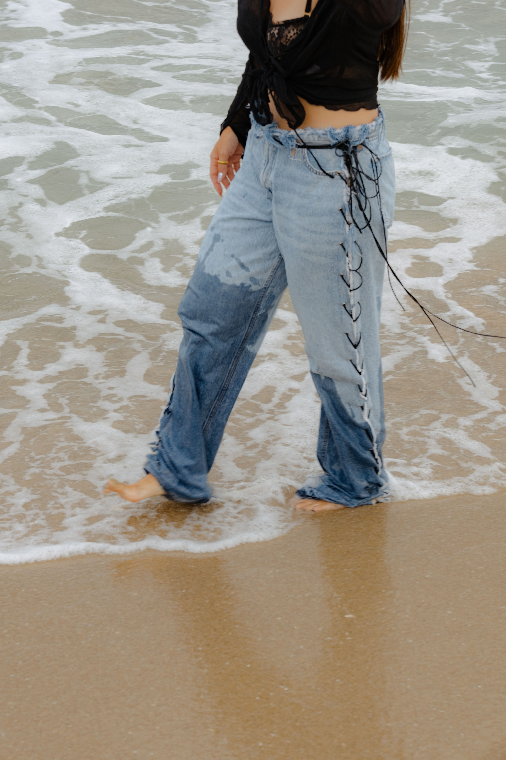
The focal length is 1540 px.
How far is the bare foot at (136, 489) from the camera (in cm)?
392.2
